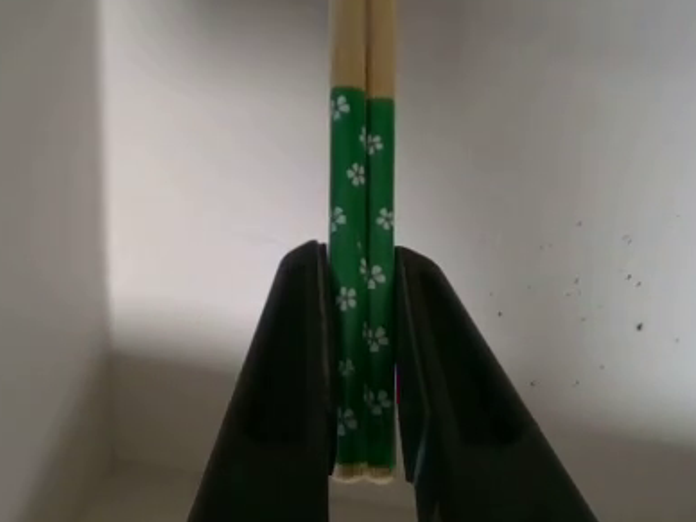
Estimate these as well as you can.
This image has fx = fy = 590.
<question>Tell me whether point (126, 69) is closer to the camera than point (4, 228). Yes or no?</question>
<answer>No</answer>
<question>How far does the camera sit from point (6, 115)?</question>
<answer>The distance between the lens and point (6, 115) is 15 cm.</answer>
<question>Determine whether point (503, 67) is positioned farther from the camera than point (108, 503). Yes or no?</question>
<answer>No</answer>
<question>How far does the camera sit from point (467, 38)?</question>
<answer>From the lens, point (467, 38) is about 19 cm away.</answer>
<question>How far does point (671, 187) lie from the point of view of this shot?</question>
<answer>From where the picture was taken, point (671, 187) is about 20 cm away.</answer>
